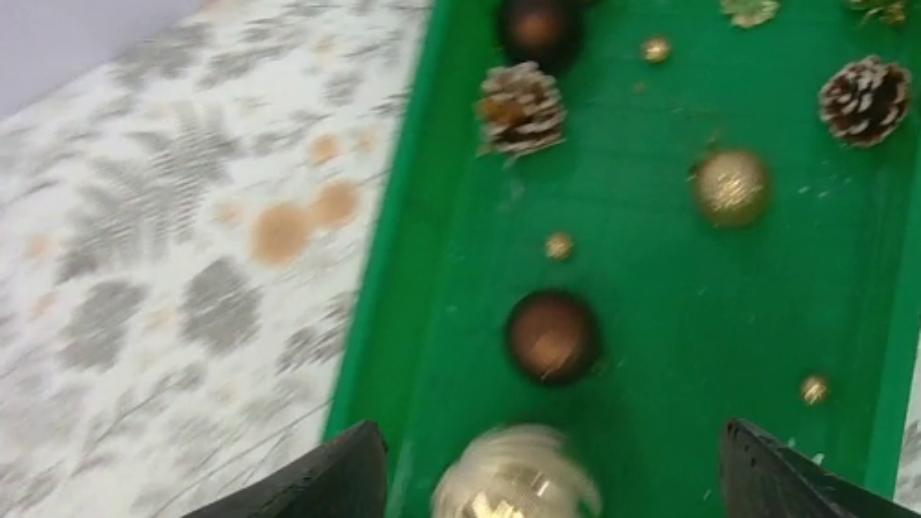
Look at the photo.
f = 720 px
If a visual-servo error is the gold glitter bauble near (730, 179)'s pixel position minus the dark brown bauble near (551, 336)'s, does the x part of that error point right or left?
Right
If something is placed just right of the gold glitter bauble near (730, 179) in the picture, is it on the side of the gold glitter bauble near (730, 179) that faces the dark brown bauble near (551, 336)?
No
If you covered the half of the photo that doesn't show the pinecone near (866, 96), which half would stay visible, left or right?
Right
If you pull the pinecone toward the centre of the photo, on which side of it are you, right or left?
Left
